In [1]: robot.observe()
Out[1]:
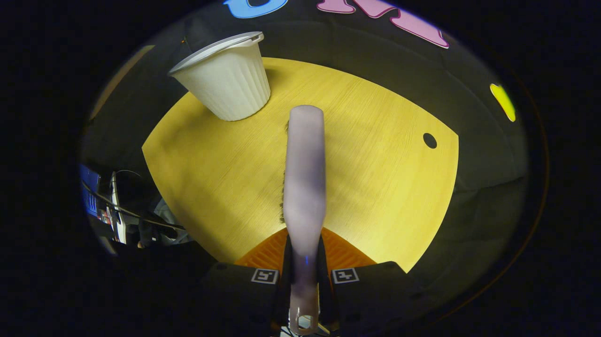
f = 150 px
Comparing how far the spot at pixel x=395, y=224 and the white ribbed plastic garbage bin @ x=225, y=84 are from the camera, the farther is the spot at pixel x=395, y=224.
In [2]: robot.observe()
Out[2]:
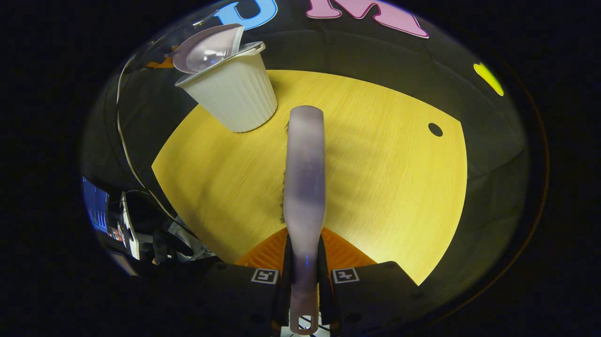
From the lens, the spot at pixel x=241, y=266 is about 6.7 cm away.
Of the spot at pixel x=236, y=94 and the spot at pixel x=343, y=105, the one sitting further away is the spot at pixel x=343, y=105.
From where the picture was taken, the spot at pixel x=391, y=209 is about 16.7 cm away.
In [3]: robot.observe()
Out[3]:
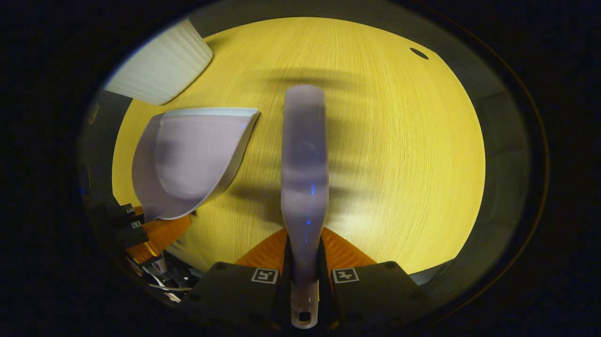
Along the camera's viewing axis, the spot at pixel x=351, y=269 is 6.6 cm out.
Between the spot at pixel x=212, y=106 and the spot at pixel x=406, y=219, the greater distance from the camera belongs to the spot at pixel x=212, y=106.
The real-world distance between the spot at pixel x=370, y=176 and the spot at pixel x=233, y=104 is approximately 18.0 cm.
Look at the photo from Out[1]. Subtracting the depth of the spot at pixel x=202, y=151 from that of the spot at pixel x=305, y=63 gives 5.7 cm.
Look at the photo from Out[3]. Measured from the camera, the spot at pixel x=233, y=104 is 15.1 cm away.
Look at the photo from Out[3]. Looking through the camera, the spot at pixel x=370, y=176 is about 13.6 cm away.
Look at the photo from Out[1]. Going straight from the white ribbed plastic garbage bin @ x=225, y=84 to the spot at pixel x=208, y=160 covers 14.5 cm.
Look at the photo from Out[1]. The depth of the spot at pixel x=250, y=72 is 15.7 cm.
